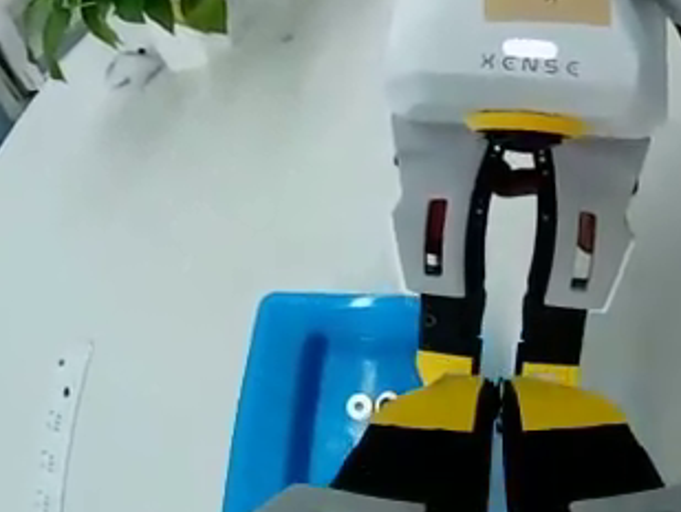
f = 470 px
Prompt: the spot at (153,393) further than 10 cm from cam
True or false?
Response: true

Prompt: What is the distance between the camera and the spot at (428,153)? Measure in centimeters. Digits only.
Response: 14.9

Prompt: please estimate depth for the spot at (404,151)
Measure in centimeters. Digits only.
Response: 15.4

